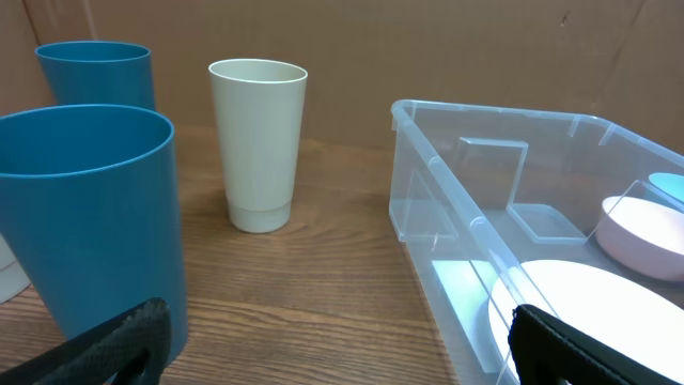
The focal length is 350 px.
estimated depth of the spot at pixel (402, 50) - 21.1 in
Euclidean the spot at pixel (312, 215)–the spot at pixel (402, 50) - 11.9 in
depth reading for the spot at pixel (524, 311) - 3.5 in
